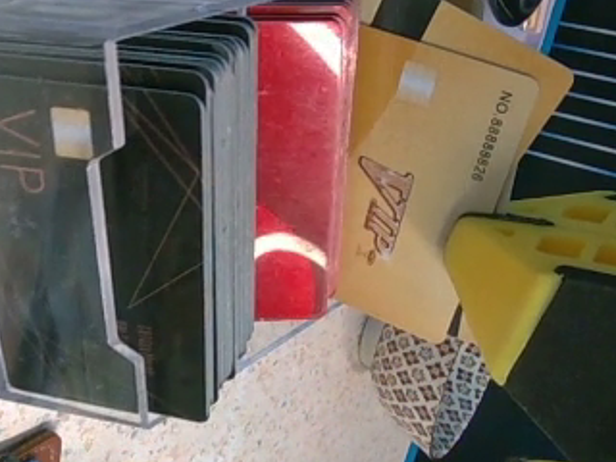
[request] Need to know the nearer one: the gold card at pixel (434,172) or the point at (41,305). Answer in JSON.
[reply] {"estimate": "point at (41,305)"}
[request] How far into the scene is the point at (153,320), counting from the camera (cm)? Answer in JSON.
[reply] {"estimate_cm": 16.9}
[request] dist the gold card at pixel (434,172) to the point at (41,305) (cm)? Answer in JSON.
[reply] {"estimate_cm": 10.4}
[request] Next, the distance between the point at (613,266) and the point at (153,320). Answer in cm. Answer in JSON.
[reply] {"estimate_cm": 10.7}
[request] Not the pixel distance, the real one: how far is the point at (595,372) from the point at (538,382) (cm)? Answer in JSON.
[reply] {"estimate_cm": 1.4}
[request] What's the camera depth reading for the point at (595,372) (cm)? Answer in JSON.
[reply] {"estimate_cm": 17.1}
